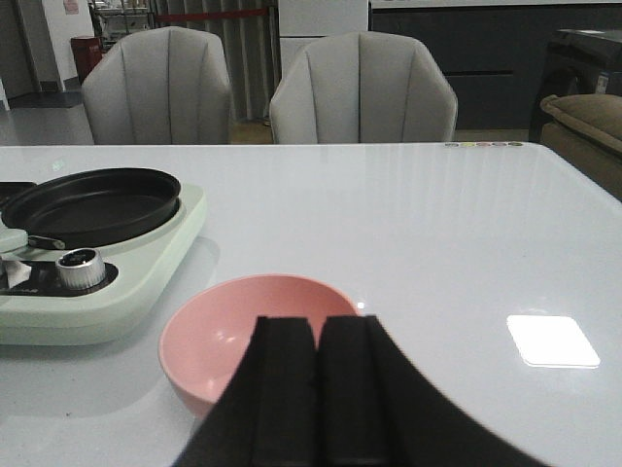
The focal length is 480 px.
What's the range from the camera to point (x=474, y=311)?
around 434 mm
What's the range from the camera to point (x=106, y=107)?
around 1559 mm
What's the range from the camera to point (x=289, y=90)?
around 1256 mm
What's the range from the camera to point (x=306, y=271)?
around 505 mm
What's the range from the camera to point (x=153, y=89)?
around 1610 mm
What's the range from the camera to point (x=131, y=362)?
around 384 mm
